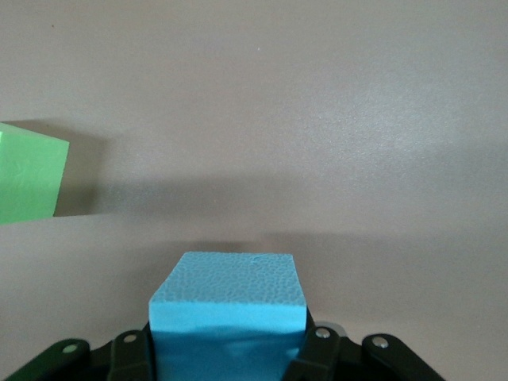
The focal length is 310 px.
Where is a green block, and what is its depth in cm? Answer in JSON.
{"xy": [32, 158], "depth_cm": 20.3}
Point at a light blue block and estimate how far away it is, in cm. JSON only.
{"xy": [228, 313], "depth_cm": 11.6}
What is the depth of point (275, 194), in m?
0.23
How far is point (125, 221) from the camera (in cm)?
23.4
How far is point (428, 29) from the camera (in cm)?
21.0
